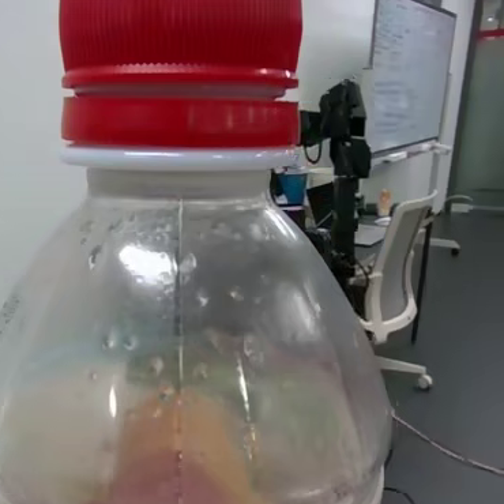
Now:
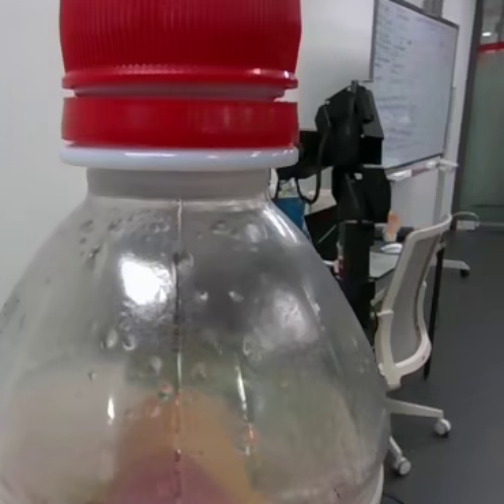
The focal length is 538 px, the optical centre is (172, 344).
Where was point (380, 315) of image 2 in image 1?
[371, 277]
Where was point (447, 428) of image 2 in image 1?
[429, 383]
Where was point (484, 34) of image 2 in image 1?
[484, 21]
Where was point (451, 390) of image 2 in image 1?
[435, 352]
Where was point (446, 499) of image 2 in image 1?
[424, 439]
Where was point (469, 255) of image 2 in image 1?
[461, 236]
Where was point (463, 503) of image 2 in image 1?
[439, 442]
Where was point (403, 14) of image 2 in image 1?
[403, 4]
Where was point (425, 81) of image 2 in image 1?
[422, 67]
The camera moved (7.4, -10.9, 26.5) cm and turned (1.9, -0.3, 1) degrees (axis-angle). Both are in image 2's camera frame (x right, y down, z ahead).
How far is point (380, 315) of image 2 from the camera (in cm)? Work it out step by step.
In image 1: (371, 277)
Lens distortion: small
Without the rotation = (371, 277) rotated by (-1.9, 0.3, -1) degrees = (372, 291)
Parallax in y = 291 − 315 = -24 px
Pixels from centre = 291 − 344 = -53 px
Depth = (focal length × move down − pixels from centre × move ahead) / parallax = (538 × (-10.9) − (-53) × 26.5) / (-24) = (-5864.2 − (-1404.5)) / (-24) = -4459.7 / (-24) = 185.8 cm
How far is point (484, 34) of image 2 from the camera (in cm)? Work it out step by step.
In image 1: (484, 21)
Lens distortion: too large to triangulate
Estimated depth ≈ 540.3 cm
